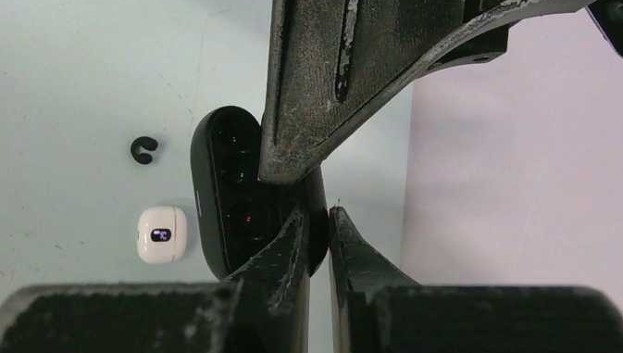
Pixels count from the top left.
The surface at (262, 195) sits 15.4 cm from the camera.
Of the surface at (4, 169) and the surface at (439, 102), the one with the larger depth is the surface at (439, 102).
Looking at the surface at (428, 146) and the surface at (17, 58), what sits nearer the lens is the surface at (17, 58).
Seen from the camera, the surface at (18, 219) lies at a depth of 32.0 cm.
The surface at (549, 167) has a depth from the camera of 52.8 cm.
